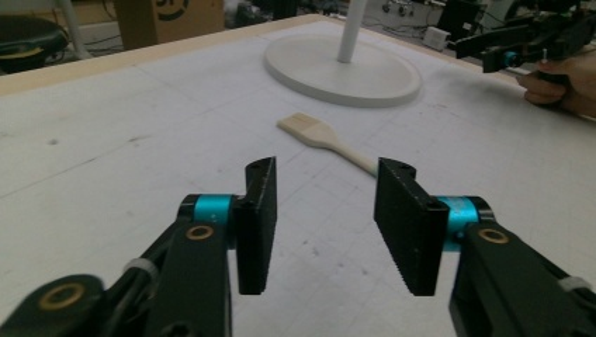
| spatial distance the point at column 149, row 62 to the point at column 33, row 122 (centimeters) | 14.8 |
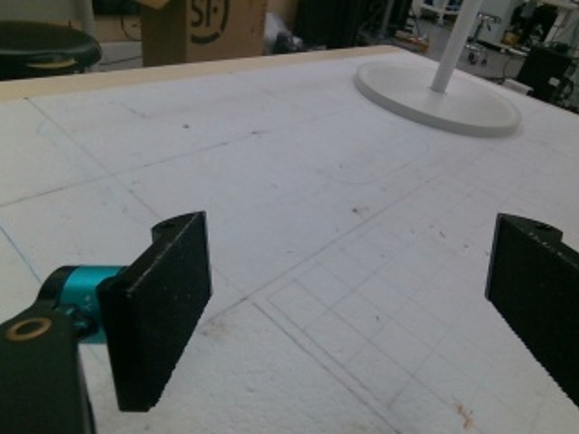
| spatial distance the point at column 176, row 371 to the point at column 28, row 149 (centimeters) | 19.2 |
